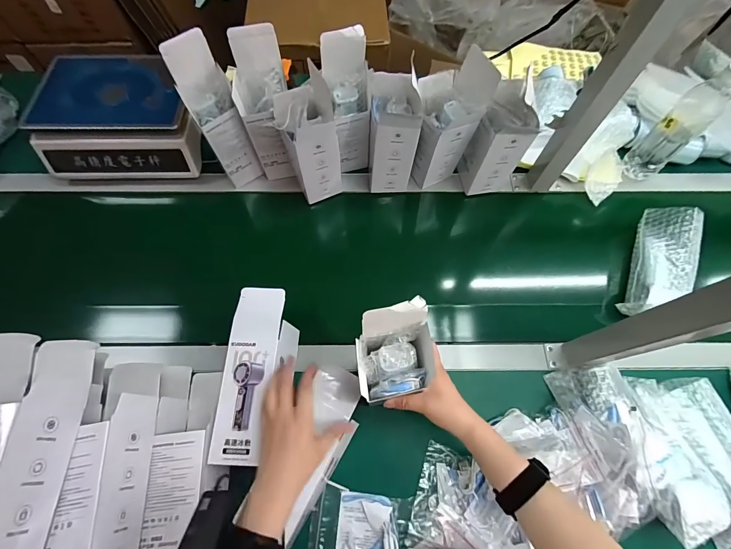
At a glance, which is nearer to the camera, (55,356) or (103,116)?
(55,356)

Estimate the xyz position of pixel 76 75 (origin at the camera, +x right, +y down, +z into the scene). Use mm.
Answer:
(-526, -363, 630)

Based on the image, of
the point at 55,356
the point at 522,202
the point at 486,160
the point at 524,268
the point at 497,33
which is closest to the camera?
the point at 55,356

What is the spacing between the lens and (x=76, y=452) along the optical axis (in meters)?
0.38

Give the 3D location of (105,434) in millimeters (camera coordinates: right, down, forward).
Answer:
(-293, 180, 390)

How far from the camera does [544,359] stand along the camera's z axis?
1.854ft

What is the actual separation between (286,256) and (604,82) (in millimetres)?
694

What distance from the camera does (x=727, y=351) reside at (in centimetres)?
59.5

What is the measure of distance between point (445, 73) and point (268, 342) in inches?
19.10

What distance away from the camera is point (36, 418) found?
351mm

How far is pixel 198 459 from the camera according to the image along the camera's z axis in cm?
43.6

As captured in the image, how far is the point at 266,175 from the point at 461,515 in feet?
2.12

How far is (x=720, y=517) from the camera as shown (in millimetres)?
424

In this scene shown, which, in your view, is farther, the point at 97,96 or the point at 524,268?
the point at 524,268

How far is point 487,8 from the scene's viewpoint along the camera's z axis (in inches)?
55.33

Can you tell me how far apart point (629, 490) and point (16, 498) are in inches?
26.48

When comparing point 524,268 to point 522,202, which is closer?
point 522,202

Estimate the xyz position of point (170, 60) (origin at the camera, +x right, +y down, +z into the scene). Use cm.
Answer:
(-28.1, -30.8, 49.7)

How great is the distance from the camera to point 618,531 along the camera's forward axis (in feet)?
1.44

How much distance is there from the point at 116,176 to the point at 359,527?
29.59 inches

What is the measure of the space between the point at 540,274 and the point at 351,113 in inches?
29.33

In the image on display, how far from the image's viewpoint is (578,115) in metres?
0.53

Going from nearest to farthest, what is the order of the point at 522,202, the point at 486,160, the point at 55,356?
the point at 55,356
the point at 486,160
the point at 522,202
